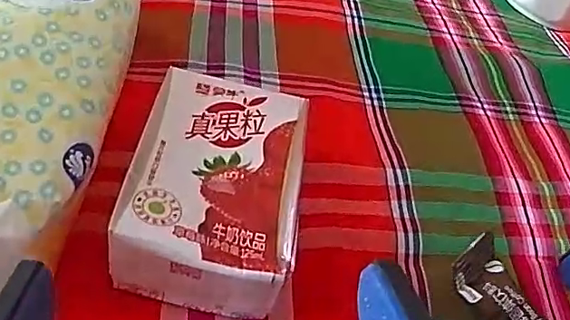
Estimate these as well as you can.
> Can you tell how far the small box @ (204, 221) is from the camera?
15.7 cm.
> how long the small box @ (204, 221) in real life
7.6 cm.
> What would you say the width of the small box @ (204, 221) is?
5.0 cm.
